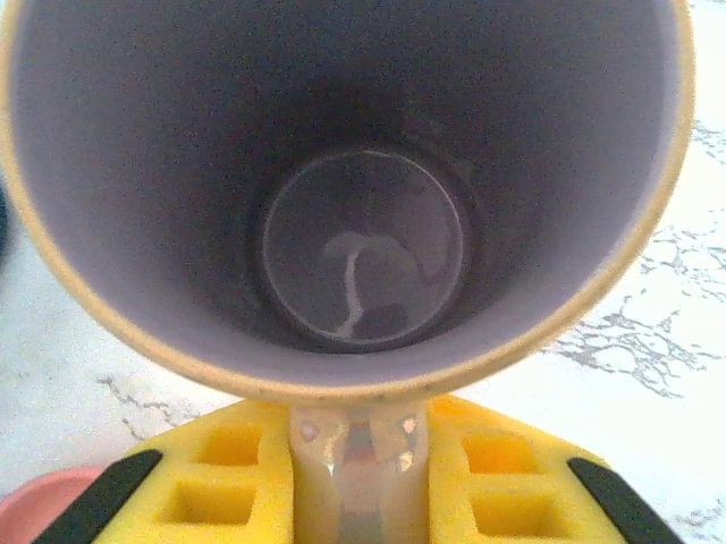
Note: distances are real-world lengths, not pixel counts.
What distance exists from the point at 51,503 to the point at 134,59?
15.1cm

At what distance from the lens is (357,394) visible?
45 millimetres

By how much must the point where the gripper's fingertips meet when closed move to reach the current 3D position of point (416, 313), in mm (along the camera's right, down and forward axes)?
(17, -16, 49)

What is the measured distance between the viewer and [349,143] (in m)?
0.15

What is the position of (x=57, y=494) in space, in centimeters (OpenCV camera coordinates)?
(-10.3, 7.6, 14.8)

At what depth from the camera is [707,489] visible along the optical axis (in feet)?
0.49

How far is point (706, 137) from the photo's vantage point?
174 millimetres

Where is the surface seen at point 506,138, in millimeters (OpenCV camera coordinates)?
(34, -30, 103)

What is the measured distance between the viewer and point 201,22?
82 millimetres

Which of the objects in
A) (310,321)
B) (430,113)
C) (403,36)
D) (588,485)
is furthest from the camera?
(310,321)

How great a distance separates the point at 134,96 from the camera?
7.7 cm

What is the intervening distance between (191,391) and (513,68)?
0.14 metres

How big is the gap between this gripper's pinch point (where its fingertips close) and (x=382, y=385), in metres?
0.05

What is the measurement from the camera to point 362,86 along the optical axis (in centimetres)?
12.0

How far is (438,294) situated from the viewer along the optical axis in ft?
0.48

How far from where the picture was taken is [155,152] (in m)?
0.08

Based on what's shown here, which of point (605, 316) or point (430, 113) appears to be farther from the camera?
point (605, 316)

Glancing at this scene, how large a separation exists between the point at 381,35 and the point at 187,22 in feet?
0.14

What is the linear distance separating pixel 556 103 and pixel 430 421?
6.1 centimetres

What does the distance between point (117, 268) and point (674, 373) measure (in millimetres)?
179

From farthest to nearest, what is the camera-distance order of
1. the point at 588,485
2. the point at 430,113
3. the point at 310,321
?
the point at 310,321 → the point at 430,113 → the point at 588,485

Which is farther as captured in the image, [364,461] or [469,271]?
[469,271]

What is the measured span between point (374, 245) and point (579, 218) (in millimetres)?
88

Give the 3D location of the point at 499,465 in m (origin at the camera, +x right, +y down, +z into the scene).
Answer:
(0.020, 0.029, 0.065)

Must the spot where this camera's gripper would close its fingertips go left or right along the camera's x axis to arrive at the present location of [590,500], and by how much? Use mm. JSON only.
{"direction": "right", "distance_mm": 28}

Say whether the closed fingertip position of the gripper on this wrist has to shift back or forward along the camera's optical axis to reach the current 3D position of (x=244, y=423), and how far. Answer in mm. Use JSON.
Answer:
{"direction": "back", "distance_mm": 23}
